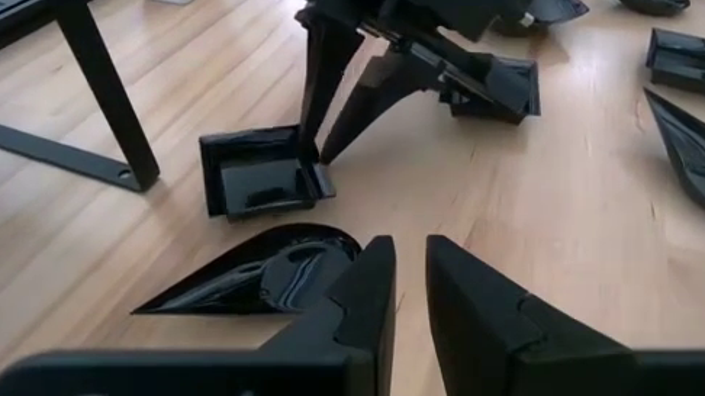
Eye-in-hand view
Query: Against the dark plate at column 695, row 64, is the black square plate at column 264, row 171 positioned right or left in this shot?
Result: Left.
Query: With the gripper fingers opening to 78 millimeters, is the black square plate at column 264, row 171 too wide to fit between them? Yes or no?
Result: No.
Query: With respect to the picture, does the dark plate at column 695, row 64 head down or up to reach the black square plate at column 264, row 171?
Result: Down.
